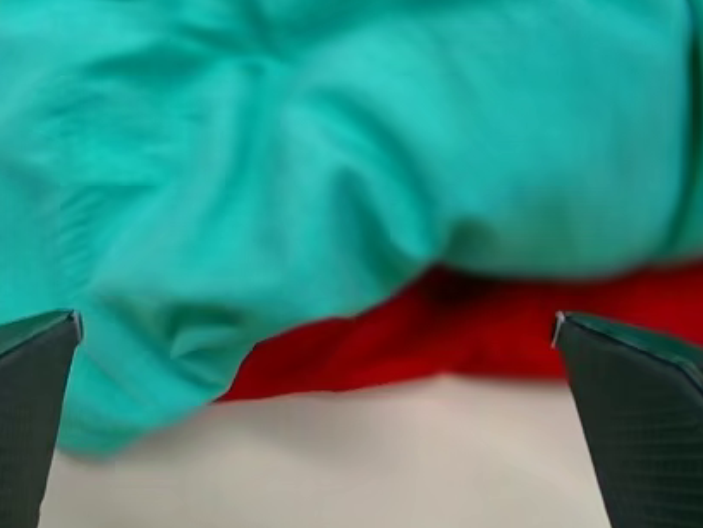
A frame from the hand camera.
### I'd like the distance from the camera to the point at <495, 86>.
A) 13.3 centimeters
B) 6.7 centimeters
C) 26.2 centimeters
A

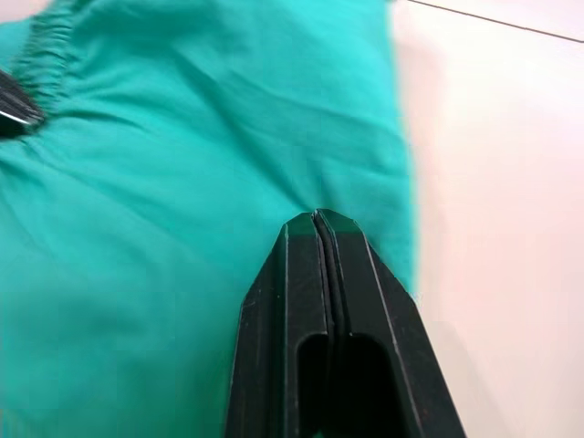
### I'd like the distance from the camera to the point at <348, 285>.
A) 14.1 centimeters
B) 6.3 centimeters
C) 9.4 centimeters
B

